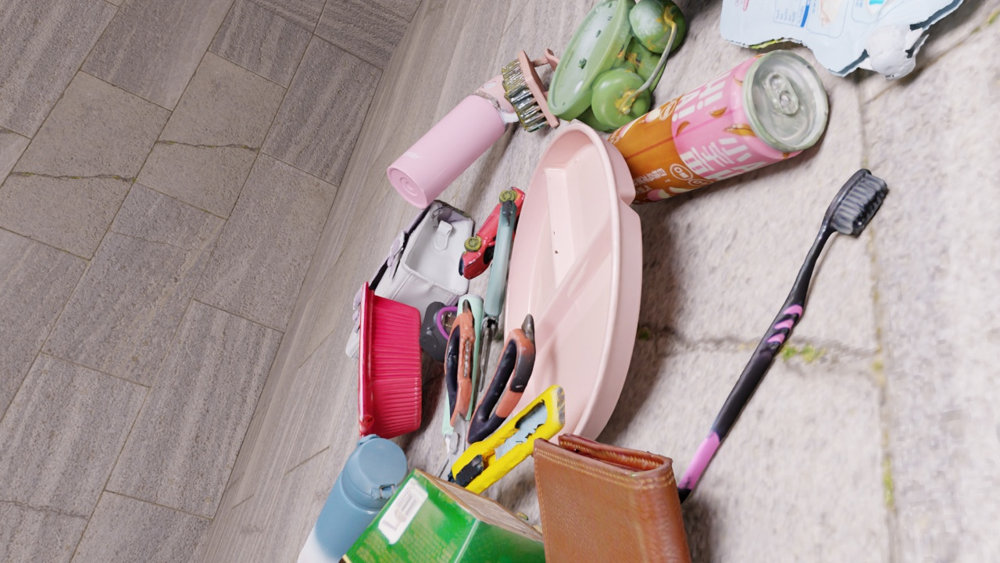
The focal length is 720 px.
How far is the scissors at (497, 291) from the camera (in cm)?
64.2
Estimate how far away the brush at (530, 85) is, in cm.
81.9
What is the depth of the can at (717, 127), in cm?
44.0
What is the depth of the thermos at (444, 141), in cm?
87.8
